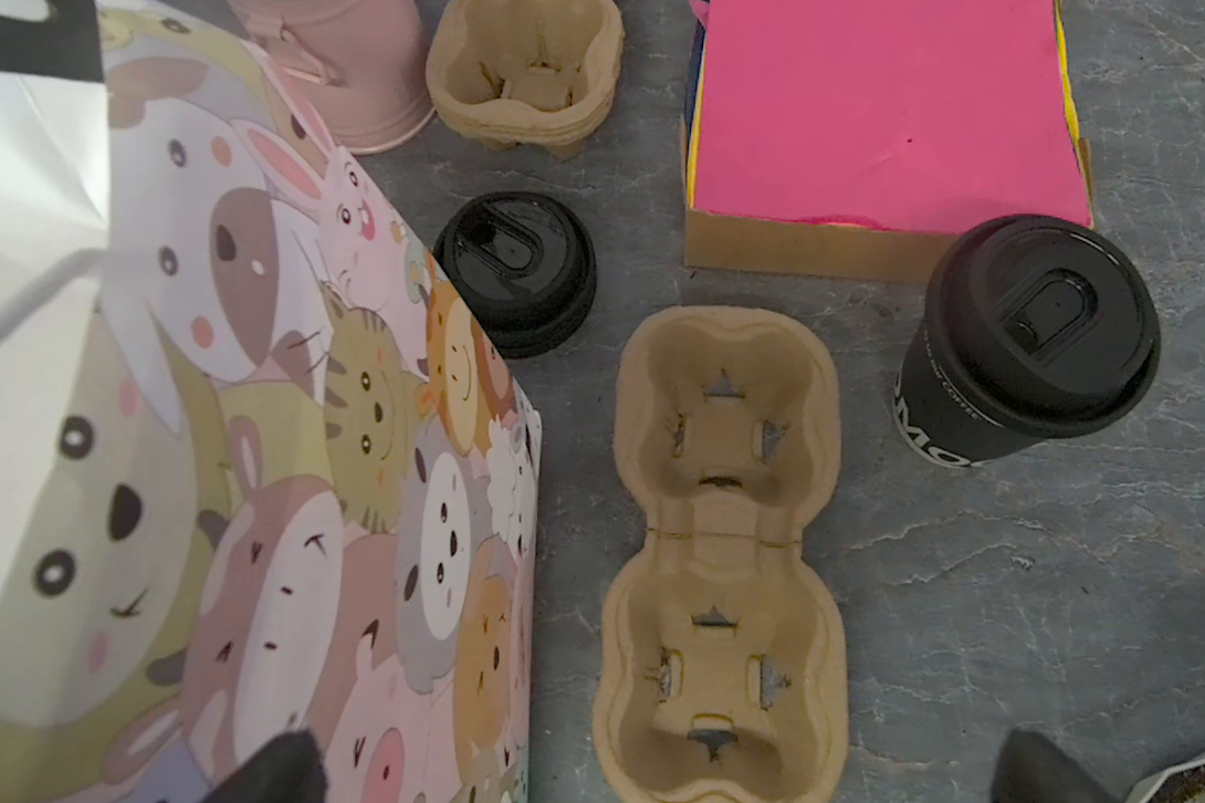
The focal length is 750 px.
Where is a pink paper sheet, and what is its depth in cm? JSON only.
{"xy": [878, 68], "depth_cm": 42.6}
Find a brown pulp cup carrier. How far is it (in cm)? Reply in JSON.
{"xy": [718, 560], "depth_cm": 33.4}
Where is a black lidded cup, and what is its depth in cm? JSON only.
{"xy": [1022, 339], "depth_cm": 29.0}
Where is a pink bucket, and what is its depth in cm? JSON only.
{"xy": [336, 45], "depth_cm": 39.2}
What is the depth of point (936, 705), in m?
0.349
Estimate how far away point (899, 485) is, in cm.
38.8
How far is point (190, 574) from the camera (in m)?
0.120
